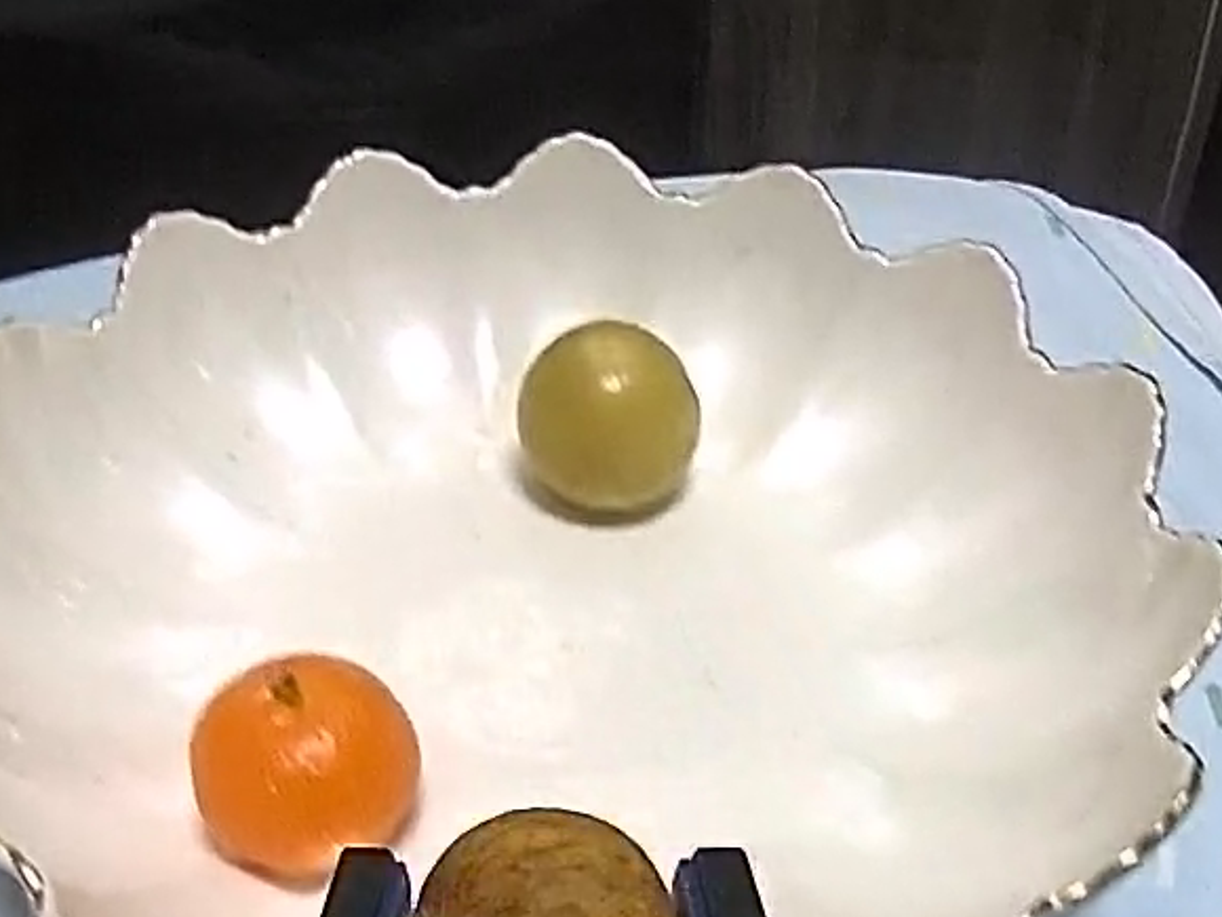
Query: Suppose you stand behind the camera facing the same way. Which shoulder, right or left, is the glossy scalloped white bowl at (978,601) farther from?
Result: left
Query: Someone facing the camera is told to glance toward the glossy scalloped white bowl at (978,601). With 12 o'clock straight ahead, should they glance nearer 3 o'clock or 9 o'clock?
Result: 9 o'clock
